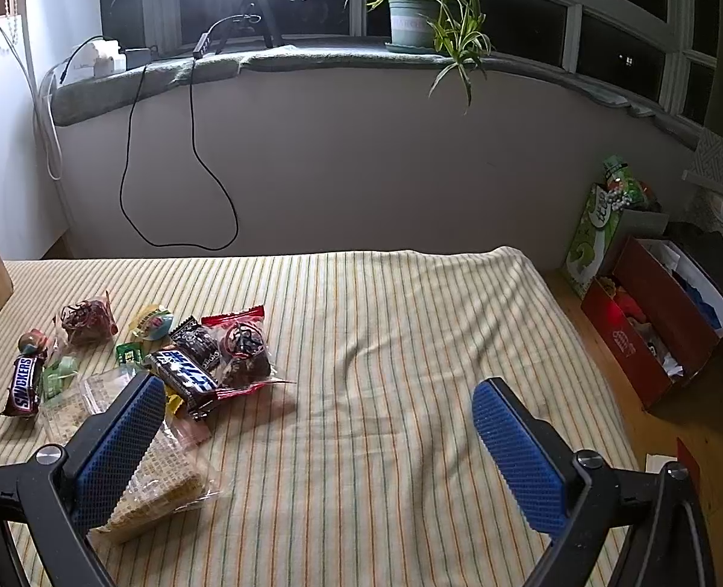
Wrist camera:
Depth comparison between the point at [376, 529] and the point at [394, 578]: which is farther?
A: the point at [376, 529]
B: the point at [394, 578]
A
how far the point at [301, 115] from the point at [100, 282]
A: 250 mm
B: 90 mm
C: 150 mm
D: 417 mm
D
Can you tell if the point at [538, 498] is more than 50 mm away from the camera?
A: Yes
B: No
A
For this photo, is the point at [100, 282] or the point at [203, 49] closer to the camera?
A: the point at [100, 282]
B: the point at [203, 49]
A
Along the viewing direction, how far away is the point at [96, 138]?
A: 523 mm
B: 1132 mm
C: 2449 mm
A
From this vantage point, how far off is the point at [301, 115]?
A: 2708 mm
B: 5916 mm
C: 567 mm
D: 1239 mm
C
